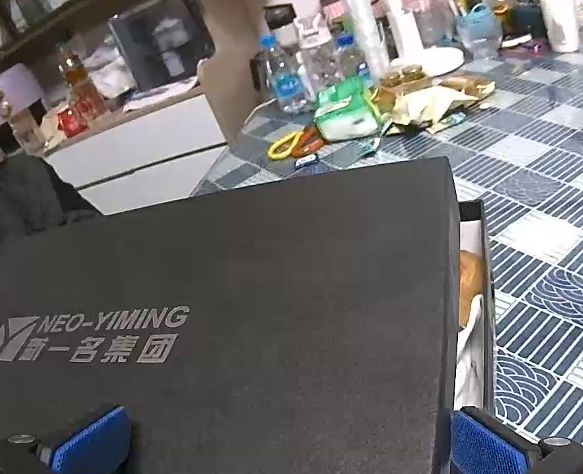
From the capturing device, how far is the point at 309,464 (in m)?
0.108

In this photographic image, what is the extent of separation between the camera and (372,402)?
11.8 centimetres

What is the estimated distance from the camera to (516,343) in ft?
1.274

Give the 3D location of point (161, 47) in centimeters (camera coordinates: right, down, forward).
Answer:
(-33.9, -50.4, 120.7)

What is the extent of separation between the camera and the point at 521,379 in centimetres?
35.8

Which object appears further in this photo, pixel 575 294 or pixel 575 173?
pixel 575 173

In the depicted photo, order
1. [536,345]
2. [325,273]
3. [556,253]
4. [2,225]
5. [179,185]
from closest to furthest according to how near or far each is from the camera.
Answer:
[325,273], [536,345], [556,253], [2,225], [179,185]

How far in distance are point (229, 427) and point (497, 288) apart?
38.9 centimetres

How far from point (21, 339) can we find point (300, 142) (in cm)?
74.1

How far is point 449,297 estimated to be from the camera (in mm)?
139

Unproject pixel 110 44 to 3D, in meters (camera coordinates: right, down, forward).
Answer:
(-0.579, -0.634, 1.441)

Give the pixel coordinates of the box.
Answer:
[474, 259]

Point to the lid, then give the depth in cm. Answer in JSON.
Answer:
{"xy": [247, 338], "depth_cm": 14.8}

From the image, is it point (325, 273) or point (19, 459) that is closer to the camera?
point (19, 459)

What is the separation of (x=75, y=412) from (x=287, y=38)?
1.152m

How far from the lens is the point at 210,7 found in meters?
1.172

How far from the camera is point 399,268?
15.3 centimetres

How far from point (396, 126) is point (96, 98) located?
0.929 meters

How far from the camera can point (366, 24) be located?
937 millimetres
